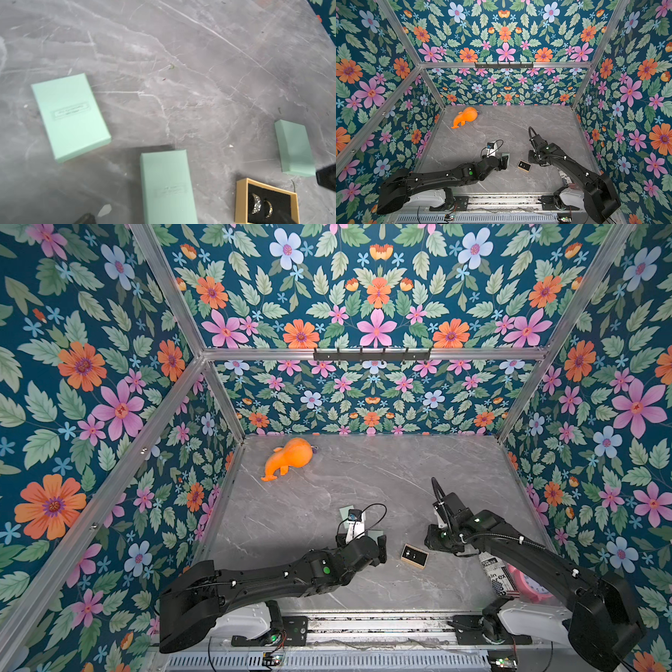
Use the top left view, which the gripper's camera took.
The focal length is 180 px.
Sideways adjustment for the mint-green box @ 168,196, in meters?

0.020 meters left, more or less.

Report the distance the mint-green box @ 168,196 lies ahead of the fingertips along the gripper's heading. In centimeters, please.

That'd be 6.9 centimeters.

